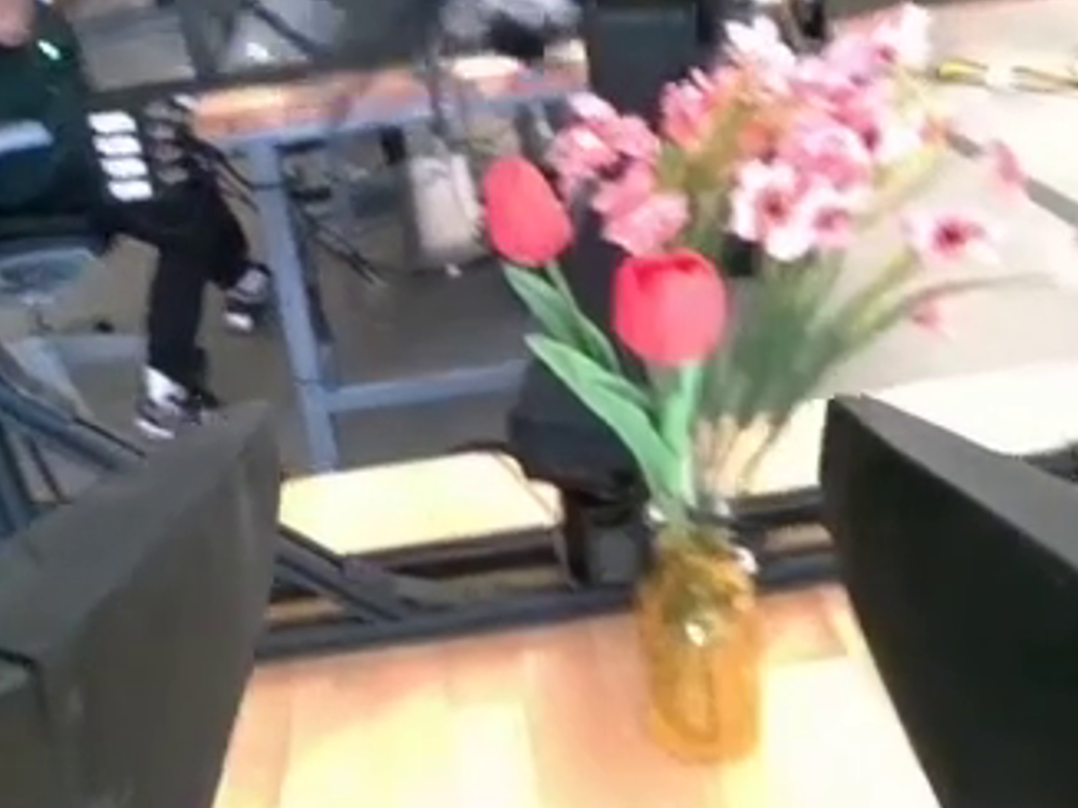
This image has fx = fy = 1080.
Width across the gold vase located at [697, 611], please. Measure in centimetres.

For the gold vase located at [697, 611], the width is 6 cm.

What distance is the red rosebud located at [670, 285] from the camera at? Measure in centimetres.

The red rosebud located at [670, 285] appears at a camera distance of 43 cm.

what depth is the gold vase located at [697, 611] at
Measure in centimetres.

The gold vase located at [697, 611] lies at roughly 55 cm from the camera.

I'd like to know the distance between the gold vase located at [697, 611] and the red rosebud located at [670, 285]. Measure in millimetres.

A string stretched from the gold vase located at [697, 611] to the red rosebud located at [670, 285] would measure 213 mm.

